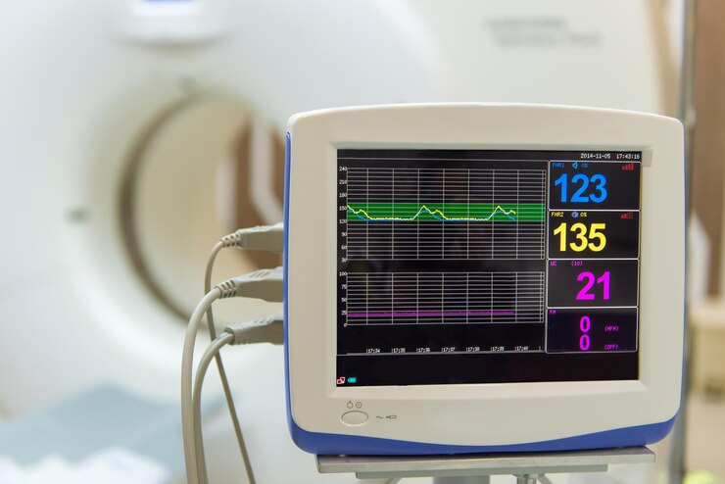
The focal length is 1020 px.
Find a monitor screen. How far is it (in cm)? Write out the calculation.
Position in the image: (486, 266)
Edges: (339, 269), (639, 261)
Span in pixels = √((639 − 339)² + (269 − 261)²) = 300 px
Physical span ≈ 24.2 cm
Depth = focal length × physical span / span in pixels = 1020 × 24.2 / 300 = 82.3 cm
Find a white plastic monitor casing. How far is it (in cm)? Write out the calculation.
Position in the image: (479, 401)
Edges: (288, 289), (682, 286)
Span in pixels = √((682 − 288)² + (289 − 286)²) = 394 px
Physical span ≈ 31.4 cm
Depth = focal length × physical span / span in pixels = 1020 × 31.4 / 394 = 81.3 cm
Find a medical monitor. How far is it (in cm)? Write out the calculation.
Position in the image: (482, 277)
Edges: (288, 289), (682, 266)
Span in pixels = √((682 − 288)² + (289 − 266)²) = 395 px
Physical span ≈ 31.7 cm
Depth = focal length × physical span / span in pixels = 1020 × 31.7 / 395 = 81.9 cm
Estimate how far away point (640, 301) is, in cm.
83.1
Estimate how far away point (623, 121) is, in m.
0.813
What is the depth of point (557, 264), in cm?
82.3
